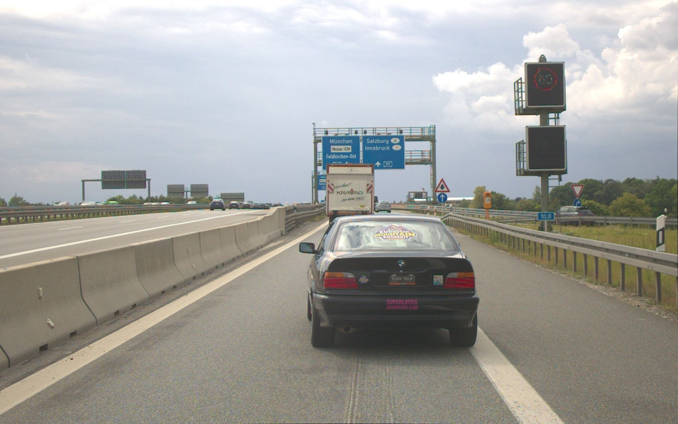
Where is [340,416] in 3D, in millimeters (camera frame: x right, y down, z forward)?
(26, 1450, 8452)

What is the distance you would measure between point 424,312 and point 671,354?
282 centimetres

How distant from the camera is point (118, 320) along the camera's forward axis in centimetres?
1470

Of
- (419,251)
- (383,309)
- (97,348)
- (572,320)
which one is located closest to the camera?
(383,309)

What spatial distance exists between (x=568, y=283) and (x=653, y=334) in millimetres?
8350

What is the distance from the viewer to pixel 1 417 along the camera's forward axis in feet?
27.5

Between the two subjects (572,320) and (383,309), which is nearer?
(383,309)

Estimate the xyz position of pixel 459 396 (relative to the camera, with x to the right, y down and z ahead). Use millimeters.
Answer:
(944, 1440, 9312)

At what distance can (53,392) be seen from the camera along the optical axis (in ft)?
31.0

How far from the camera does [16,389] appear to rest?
377 inches

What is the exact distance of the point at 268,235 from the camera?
38095 mm

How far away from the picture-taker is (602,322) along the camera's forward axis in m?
15.3

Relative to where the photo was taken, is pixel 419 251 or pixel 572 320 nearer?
pixel 419 251

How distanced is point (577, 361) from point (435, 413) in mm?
3288

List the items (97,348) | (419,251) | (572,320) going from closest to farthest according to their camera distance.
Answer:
1. (97,348)
2. (419,251)
3. (572,320)

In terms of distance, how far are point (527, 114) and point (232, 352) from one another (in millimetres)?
34782

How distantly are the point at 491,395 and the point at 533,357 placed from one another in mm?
2478

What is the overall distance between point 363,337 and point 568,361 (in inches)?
78.9

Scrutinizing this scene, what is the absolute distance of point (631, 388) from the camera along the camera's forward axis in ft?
32.3

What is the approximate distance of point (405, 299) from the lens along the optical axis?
1100 centimetres

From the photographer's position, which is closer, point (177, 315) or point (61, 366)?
point (61, 366)

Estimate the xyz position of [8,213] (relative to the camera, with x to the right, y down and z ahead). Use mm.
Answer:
(-17071, 311, 62930)

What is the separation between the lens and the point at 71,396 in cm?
930
